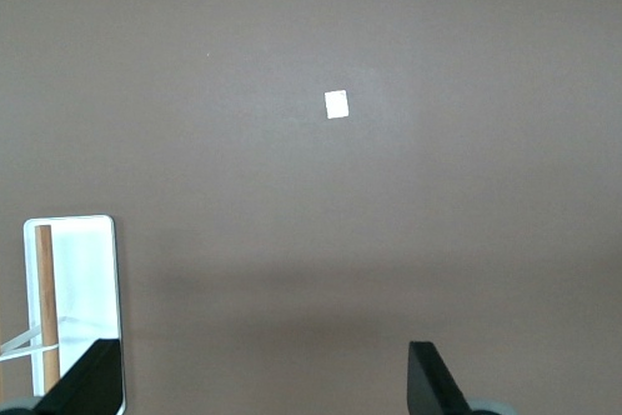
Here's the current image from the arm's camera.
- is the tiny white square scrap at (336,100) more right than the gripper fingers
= yes
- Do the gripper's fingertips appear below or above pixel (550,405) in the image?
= above
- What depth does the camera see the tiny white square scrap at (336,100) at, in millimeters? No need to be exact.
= 566
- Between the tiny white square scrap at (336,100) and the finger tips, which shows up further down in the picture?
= the finger tips
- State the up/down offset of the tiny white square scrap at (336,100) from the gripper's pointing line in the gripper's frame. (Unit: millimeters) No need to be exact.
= up 105
